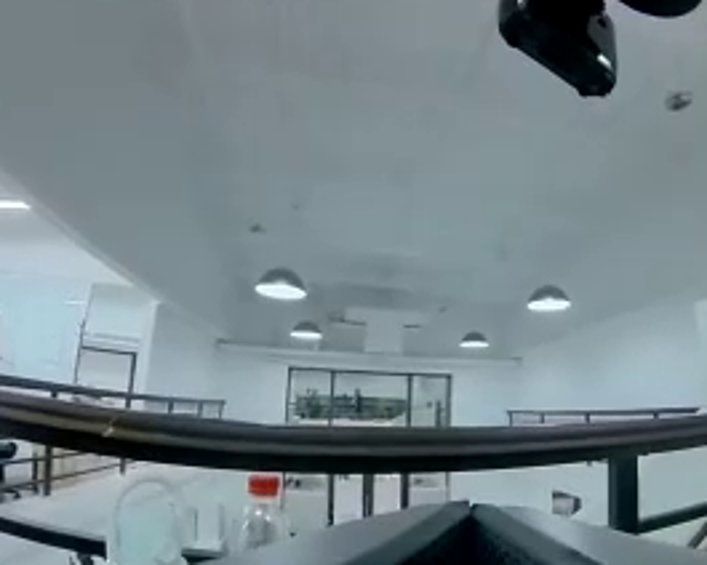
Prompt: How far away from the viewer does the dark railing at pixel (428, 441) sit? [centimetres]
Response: 66.6 centimetres

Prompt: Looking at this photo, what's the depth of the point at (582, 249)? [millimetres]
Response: 5384 millimetres

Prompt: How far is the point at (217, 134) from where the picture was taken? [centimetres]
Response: 418.5 centimetres

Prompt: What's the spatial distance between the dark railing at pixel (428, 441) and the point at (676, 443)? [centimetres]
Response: 58.2 centimetres

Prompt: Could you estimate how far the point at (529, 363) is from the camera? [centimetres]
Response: 743.3 centimetres

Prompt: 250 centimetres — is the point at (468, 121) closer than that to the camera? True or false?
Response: False

